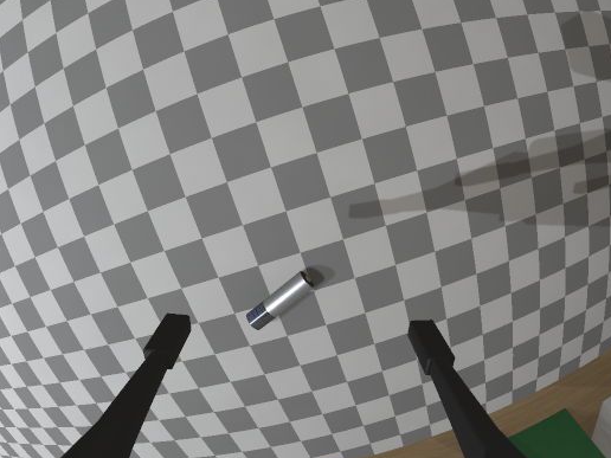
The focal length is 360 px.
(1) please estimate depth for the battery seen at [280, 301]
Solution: ~9.1 in
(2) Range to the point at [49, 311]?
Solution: ~9.7 in
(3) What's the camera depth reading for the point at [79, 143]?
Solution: ~8.2 in
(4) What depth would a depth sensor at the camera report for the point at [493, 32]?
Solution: ~7.7 in
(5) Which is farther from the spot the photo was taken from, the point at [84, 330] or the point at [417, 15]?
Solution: the point at [84, 330]
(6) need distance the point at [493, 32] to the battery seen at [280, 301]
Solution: ~9.2 in
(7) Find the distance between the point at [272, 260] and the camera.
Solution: ~9.3 in
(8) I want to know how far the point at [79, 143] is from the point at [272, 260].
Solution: ~6.2 in
